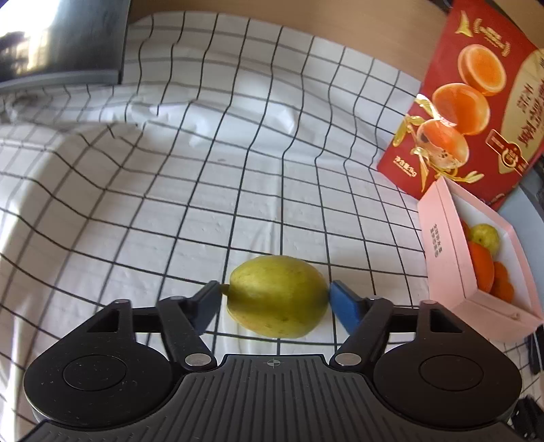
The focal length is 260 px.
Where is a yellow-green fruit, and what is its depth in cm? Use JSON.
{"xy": [278, 296], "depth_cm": 12.8}
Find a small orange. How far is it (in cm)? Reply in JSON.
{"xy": [482, 261], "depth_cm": 19.6}
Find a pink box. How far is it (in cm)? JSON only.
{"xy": [452, 204], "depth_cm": 25.1}
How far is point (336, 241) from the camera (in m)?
0.255
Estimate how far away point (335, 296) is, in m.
0.131
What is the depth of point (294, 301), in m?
0.129
